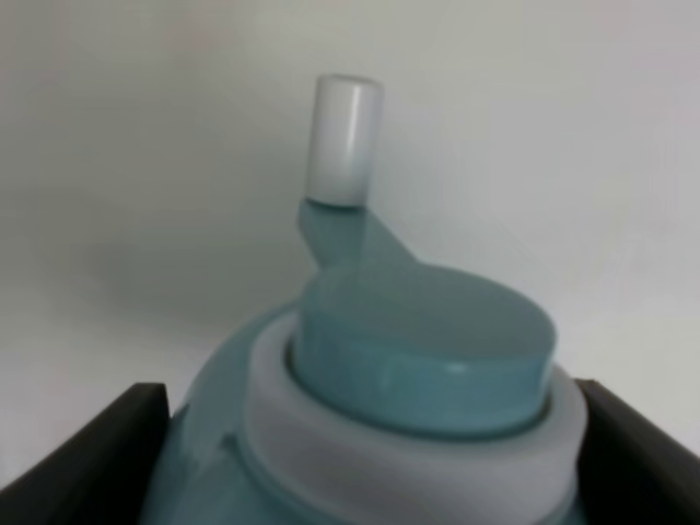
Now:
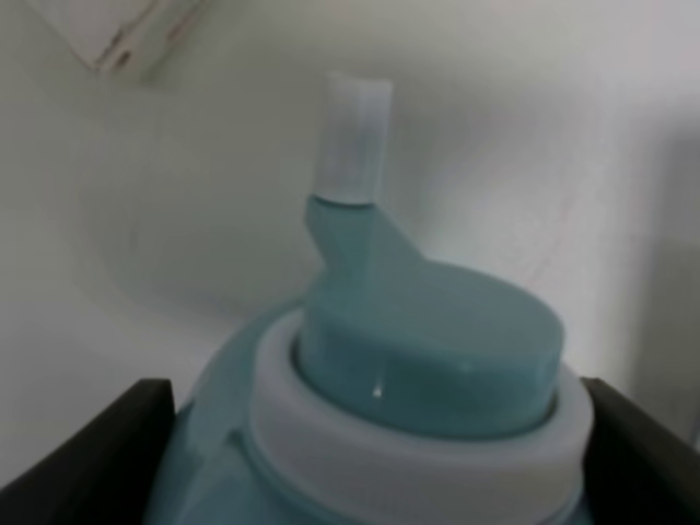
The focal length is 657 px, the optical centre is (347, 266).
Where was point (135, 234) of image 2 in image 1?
out of view
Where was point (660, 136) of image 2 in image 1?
out of view
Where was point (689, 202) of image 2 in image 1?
out of view
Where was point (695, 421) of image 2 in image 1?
out of view
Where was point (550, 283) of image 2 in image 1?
out of view
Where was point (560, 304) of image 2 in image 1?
out of view
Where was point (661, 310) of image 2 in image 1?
out of view
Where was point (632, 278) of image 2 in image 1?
out of view
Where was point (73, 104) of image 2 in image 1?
out of view
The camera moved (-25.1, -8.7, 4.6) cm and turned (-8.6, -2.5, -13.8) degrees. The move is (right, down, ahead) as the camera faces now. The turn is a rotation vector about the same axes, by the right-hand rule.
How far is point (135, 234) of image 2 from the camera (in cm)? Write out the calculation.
Match in image 1: out of view, so can't triangulate
Estimated depth ≈ 18.9 cm
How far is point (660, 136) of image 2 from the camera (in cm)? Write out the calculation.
Match in image 1: out of view, so can't triangulate
Estimated depth ≈ 16.7 cm
